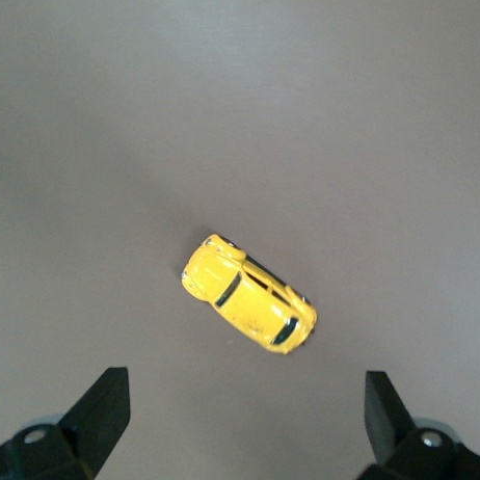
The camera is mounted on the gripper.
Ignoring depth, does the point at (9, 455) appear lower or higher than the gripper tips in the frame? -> lower
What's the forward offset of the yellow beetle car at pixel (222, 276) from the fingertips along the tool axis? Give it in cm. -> 12.2 centimetres
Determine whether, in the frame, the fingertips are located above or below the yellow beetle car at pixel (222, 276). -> below
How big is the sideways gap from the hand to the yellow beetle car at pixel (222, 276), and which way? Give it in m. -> 0.026 metres left
